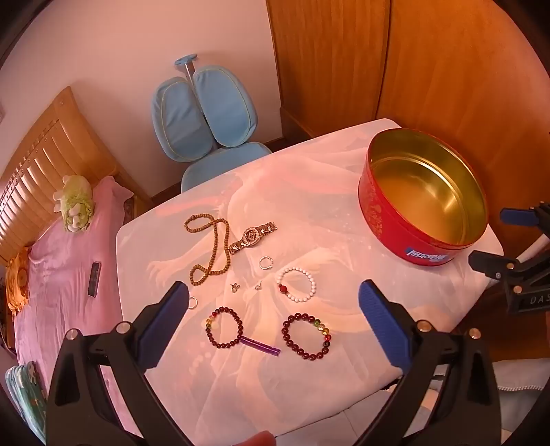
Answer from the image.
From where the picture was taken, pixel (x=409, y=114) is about 463 millimeters away.
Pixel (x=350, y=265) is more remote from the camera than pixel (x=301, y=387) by 82 millimeters.
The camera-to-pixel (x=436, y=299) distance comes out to 258 millimeters.
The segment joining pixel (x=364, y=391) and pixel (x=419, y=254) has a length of 225 millimeters.
